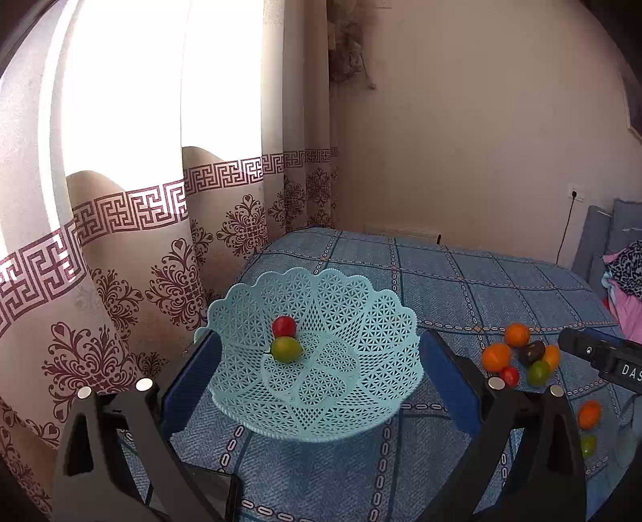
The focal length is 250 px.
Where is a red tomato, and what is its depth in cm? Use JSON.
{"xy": [284, 327], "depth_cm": 27.0}
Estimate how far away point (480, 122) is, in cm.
91.7
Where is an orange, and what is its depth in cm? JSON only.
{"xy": [518, 334], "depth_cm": 24.1}
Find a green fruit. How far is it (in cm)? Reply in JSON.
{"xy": [286, 350], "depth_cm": 24.0}
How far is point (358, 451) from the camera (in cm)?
16.5
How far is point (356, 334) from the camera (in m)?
0.284
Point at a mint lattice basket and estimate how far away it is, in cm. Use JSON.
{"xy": [351, 379], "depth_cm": 23.4}
